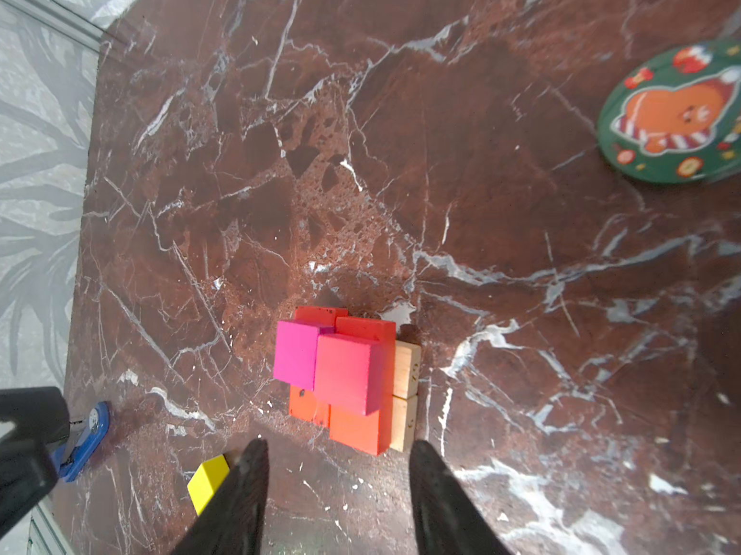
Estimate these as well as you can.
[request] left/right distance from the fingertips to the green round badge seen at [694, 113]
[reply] Right 13.2 centimetres
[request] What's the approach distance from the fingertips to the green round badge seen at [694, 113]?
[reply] Roughly 6.5 centimetres
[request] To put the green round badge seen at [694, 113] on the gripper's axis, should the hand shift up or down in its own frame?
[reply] Up
